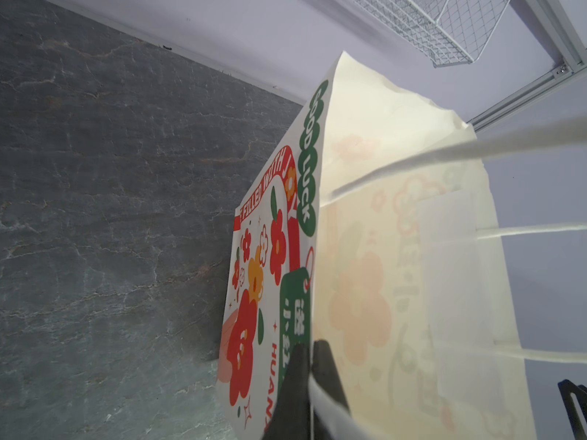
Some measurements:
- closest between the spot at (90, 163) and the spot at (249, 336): the spot at (249, 336)
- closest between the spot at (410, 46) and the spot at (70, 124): the spot at (70, 124)
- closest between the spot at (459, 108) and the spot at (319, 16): the spot at (319, 16)
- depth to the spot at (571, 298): 550 mm
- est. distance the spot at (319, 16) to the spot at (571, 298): 808 mm
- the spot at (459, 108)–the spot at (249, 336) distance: 817 mm
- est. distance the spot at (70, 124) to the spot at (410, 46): 610 mm
